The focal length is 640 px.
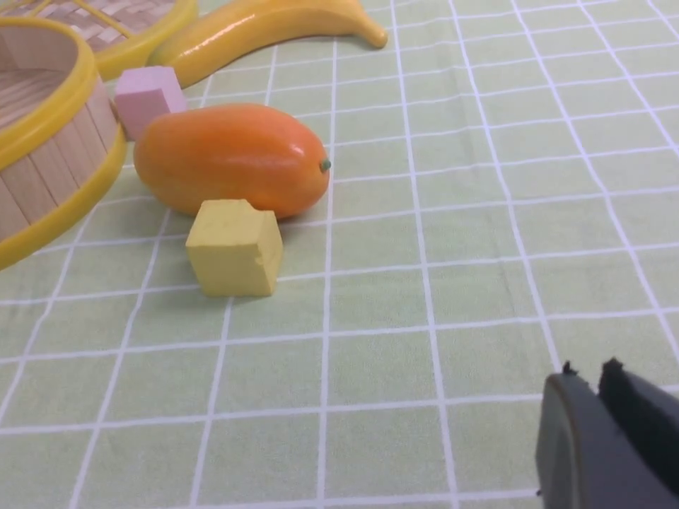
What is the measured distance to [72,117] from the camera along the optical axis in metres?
0.362

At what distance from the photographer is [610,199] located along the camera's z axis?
1.093 ft

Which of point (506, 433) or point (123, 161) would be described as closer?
point (506, 433)

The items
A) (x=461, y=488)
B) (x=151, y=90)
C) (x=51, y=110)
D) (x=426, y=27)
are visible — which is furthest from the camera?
(x=426, y=27)

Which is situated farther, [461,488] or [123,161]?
[123,161]

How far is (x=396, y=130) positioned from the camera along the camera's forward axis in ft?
1.357

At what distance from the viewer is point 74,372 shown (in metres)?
0.301

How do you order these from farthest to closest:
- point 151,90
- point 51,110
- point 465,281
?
point 151,90 → point 51,110 → point 465,281

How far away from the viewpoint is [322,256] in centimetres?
33.4

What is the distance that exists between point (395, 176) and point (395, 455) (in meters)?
0.183

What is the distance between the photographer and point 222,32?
0.492 metres

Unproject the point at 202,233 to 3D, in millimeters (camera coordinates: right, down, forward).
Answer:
(-65, -10, 303)

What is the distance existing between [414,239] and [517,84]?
0.539 feet

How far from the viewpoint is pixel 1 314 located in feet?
1.111

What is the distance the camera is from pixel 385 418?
25.6cm

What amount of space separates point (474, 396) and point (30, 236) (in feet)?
0.868

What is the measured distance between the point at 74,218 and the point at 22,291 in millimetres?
58

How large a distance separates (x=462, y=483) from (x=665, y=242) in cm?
15.8

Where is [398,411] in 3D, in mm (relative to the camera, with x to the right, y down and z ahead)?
(24, 63, 257)

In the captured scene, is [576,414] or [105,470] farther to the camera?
[105,470]

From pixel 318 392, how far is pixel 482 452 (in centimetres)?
7.2

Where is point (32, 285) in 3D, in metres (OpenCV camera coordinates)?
(-0.168, 0.017, 0.352)

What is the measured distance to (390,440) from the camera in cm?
24.8
